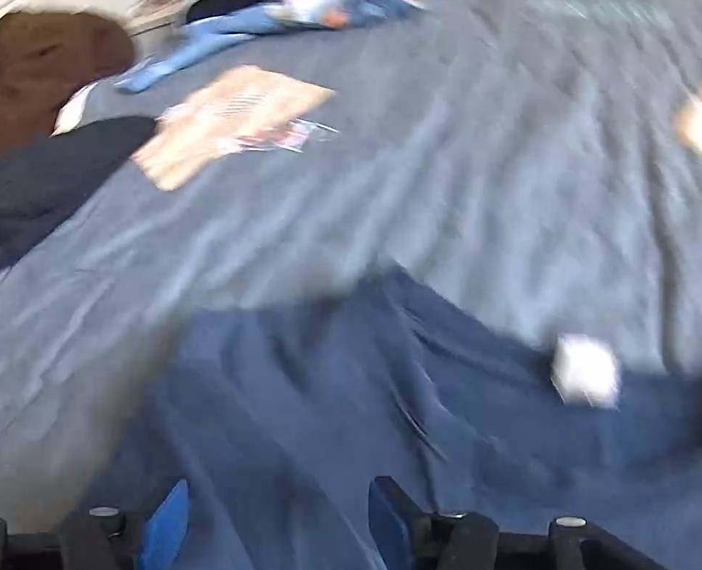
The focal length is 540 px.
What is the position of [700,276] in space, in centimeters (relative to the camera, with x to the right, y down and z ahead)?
(19.4, -1.2, 25.5)

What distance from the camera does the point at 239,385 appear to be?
242mm

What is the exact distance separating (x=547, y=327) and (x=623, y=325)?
41mm

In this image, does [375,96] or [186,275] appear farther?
[375,96]

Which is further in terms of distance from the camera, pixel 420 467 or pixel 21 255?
pixel 21 255

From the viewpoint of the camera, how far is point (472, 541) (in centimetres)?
8.2

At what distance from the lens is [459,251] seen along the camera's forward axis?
11.92 inches

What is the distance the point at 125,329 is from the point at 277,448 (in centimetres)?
15.3

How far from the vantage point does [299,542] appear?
0.628ft

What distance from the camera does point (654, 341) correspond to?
0.235 meters

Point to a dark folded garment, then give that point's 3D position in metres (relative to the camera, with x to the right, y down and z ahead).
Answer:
(29,204), at (-0.296, -0.085, 0.441)

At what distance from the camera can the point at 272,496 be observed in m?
0.205

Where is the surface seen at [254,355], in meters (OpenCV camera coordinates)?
(-0.047, 0.034, 0.258)

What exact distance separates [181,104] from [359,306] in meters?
0.433

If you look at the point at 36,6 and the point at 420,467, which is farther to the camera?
the point at 36,6

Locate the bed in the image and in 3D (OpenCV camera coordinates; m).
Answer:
(429,174), at (0.054, -0.076, 0.362)

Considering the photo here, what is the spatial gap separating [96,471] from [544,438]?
0.216 m

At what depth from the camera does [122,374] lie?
289mm

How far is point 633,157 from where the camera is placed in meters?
0.336
